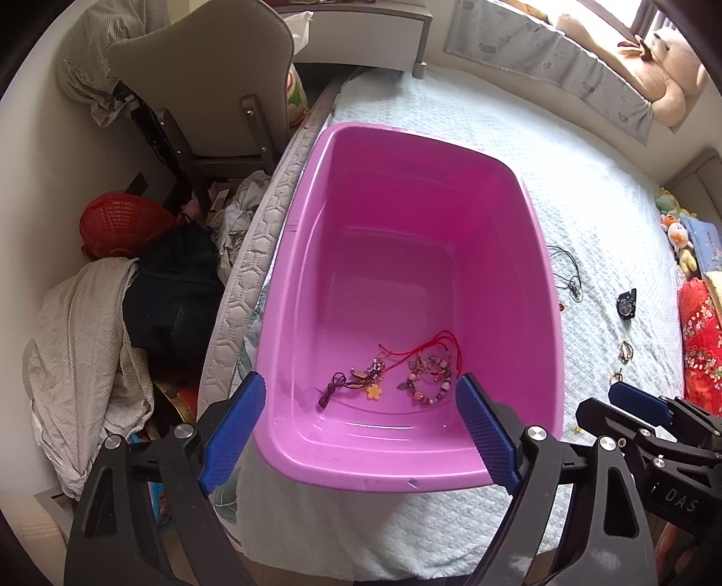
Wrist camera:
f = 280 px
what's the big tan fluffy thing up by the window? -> a teddy bear
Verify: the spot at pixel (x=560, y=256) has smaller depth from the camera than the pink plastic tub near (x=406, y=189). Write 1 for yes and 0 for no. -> 0
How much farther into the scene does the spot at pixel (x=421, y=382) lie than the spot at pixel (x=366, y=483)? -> 0.21 m
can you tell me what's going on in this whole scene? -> a big plastic tub sits on a light-coloured quilted bed, with a few bits of jewellery lying at the bottom of it. more small items are on the bed to the right, and black gripper arms reach in from the bottom edge. a chair, a basket and some piled cloth are off to the left, and there are stuffed toys on the right.
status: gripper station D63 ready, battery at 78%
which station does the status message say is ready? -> the station that's ready is D63.
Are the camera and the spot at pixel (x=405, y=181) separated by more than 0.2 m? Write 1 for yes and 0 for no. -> 1
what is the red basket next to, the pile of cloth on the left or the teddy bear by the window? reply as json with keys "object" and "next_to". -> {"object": "red basket", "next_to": "pile of cloth"}
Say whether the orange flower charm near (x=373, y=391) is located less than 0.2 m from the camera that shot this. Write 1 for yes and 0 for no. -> 0
